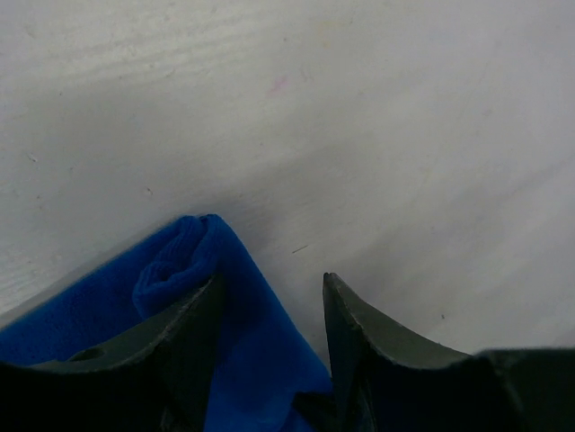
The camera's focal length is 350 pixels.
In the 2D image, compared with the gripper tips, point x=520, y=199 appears higher.
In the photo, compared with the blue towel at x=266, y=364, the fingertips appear higher.
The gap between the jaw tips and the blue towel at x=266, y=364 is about 0.057 meters.
